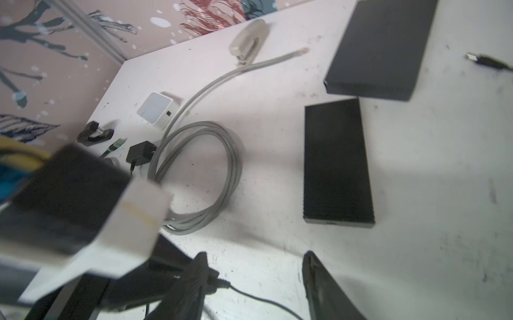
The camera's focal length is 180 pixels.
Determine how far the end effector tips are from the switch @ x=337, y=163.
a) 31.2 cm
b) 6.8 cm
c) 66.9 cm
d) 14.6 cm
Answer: d)
